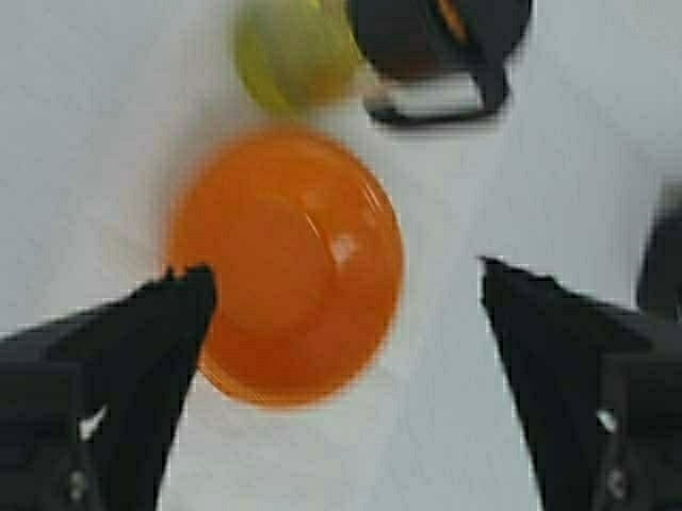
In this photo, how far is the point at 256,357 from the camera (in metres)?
0.43

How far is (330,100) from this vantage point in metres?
0.41

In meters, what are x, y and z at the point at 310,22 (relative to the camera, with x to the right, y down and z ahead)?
(-0.033, -0.115, 0.363)

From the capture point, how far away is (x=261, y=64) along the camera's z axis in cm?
40.0

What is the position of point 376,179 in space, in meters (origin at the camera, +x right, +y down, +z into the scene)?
(0.002, -0.040, 0.457)

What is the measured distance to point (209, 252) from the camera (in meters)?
0.42

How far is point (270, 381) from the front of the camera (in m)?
0.42

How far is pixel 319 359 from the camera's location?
17.59 inches

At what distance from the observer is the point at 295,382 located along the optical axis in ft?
1.41

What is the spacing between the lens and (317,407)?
1.582ft

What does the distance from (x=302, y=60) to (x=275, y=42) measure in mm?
20

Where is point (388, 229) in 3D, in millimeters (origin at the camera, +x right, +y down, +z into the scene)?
(10, -7, 462)

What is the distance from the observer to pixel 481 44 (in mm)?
319
